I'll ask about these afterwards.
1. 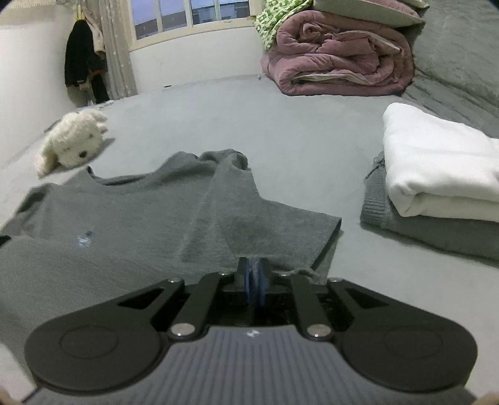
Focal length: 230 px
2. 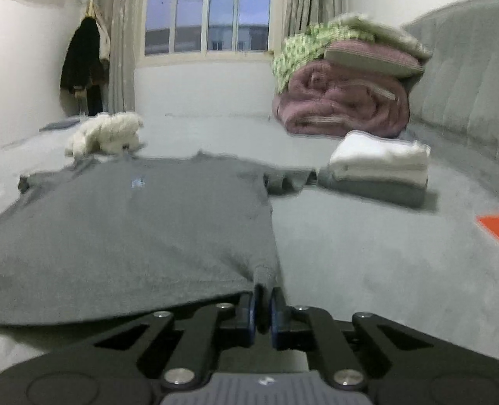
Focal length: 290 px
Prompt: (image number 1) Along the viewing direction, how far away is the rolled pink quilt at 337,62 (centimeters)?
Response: 60

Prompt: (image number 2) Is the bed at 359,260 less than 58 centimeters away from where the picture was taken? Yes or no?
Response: Yes

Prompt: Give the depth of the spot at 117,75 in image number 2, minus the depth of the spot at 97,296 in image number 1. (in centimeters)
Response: 224

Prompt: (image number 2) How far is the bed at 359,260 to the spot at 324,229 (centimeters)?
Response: 8

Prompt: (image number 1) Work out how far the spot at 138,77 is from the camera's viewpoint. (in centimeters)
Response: 202

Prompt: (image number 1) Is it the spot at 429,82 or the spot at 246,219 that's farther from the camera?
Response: spot at 429,82

